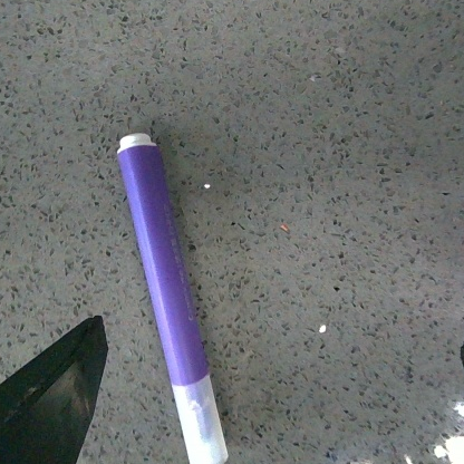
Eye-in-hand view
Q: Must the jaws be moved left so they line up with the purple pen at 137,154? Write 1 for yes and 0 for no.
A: 1
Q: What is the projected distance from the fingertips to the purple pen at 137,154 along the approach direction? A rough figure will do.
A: Roughly 8cm.
